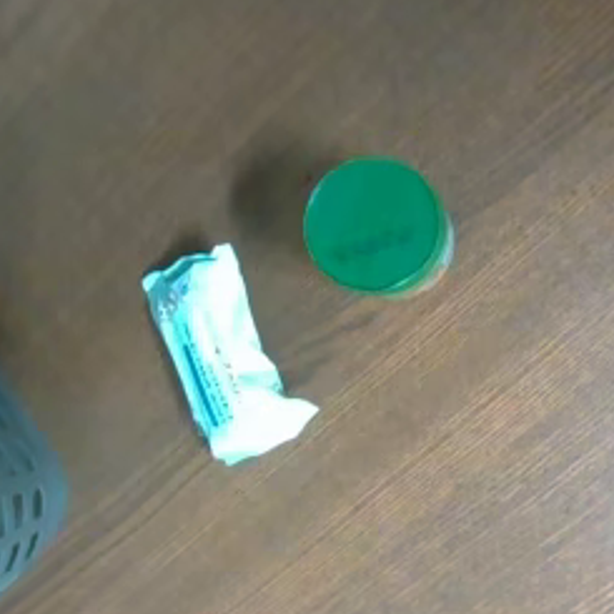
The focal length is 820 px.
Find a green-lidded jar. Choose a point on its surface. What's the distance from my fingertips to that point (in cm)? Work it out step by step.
Where the fingertips would meet: at (209, 516), depth ≈ 9.5 cm
Green-lidded jar: at (377, 224), depth ≈ 39.1 cm
Forward = object depth − fingertip depth = 39.1 − 9.5 = 29.6 cm
Right of the fingertips ≈ 8.0 cm
Down from the fingertips ≈ -3.2 cm
Distance = √(forward² + right² + down²) = √(29.6² + 8.0² + (-3.2)²) = 30.8 cm
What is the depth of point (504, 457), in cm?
43.5
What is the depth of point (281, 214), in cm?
49.6
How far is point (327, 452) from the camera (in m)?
0.468
